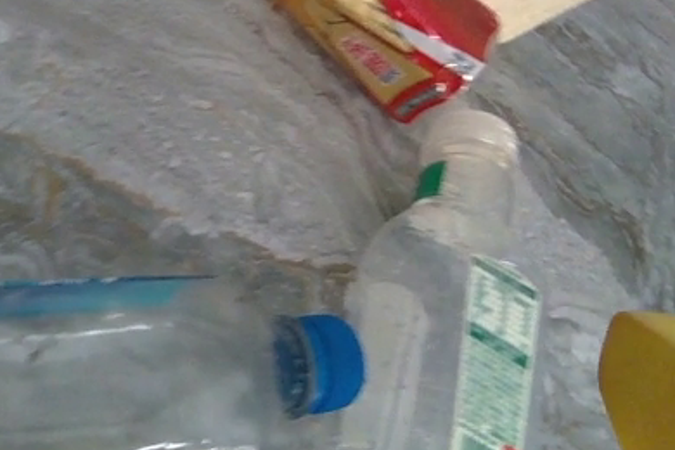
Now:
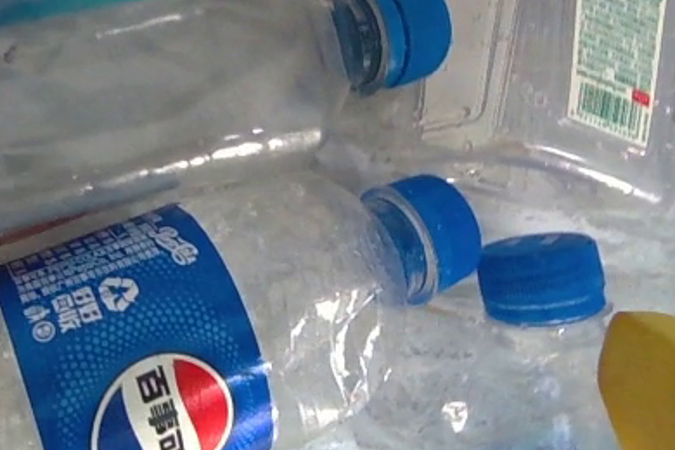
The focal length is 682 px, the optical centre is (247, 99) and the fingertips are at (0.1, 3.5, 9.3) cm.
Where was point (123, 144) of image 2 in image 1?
[101, 441]
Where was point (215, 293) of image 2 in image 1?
out of view
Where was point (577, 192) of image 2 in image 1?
out of view
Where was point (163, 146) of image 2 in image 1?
[131, 446]
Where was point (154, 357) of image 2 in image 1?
out of view
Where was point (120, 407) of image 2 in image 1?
out of view
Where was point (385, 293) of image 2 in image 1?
out of view
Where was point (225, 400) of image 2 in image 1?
out of view
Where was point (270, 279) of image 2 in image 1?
out of view
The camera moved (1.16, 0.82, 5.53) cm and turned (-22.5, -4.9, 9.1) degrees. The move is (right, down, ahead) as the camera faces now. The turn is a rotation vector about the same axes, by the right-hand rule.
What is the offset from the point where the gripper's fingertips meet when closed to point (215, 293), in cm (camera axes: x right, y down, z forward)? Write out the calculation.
In image 1: out of view, so can't triangulate
Estimated depth ≈ 12.8 cm
Right of the camera = (x - centre x) · depth / focal length = (215 - 247) · 12.8 / 682 = -0.6 cm
Down from the camera = (y - centre y) · depth / focal length = (293 - 99) · 12.8 / 682 = 3.6 cm
Offset = (right, down, depth) - fingertips = (-0.6, 3.6, 12.8) - (0.1, 3.5, 9.3) = (-0.7, 0.1, 3.5) cm
Between the fingers? no
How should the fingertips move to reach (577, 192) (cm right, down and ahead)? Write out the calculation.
In image 1: out of view, so can't triangulate
Estimated depth ≈ 17.2 cm
Right of the camera = (x - centre x) · depth / focal length = (577 - 247) · 17.2 / 682 = 8.3 cm
Down from the camera = (y - centre y) · depth / focal length = (192 - 99) · 17.2 / 682 = 2.3 cm
Offset = (right, down, depth) - fingertips = (8.3, 2.3, 17.2) - (0.1, 3.5, 9.3) = (8.2, -1.2, 7.9) cm
Between the fingers? no
